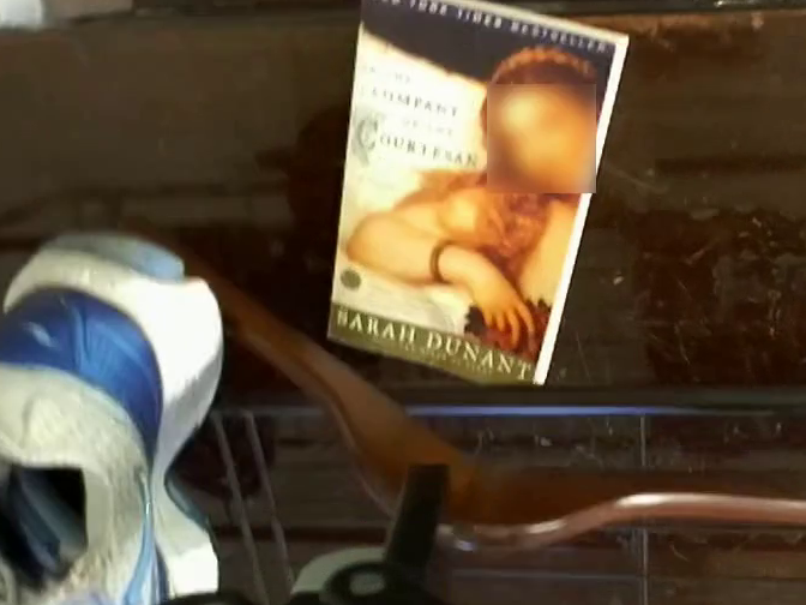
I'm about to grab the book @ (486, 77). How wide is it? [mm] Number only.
141

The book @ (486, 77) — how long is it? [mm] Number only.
216

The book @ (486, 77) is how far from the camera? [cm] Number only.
47.3

